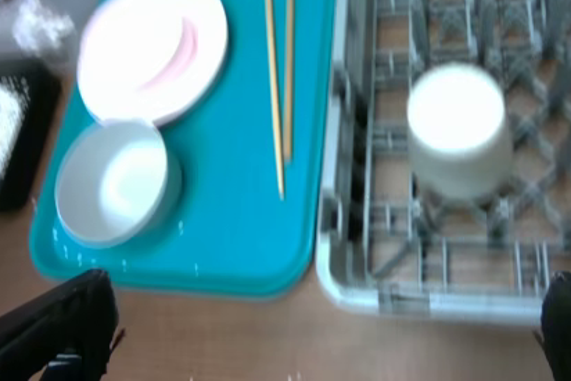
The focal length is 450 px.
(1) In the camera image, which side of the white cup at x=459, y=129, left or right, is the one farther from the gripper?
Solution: right
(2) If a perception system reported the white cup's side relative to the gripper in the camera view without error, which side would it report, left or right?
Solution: right
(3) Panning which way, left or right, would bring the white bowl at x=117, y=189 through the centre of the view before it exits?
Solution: left
